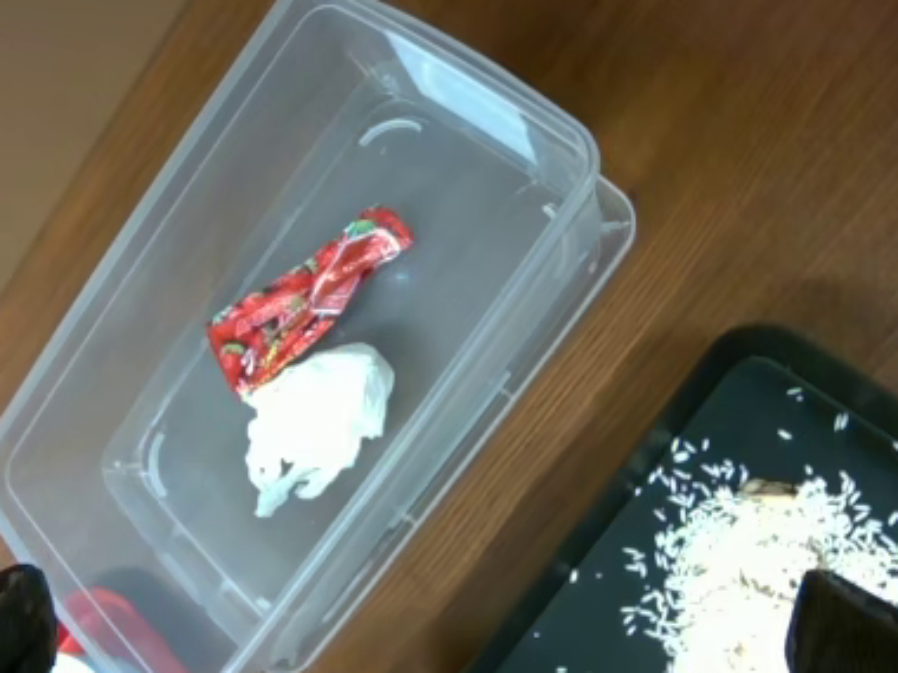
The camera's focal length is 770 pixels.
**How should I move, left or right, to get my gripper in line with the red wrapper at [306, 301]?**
left

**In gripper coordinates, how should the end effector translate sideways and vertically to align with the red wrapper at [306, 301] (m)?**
left: 0.067 m; down: 0.097 m

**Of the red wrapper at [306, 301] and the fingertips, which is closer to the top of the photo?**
the red wrapper at [306, 301]

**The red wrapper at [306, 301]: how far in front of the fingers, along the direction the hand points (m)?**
approx. 0.325 m

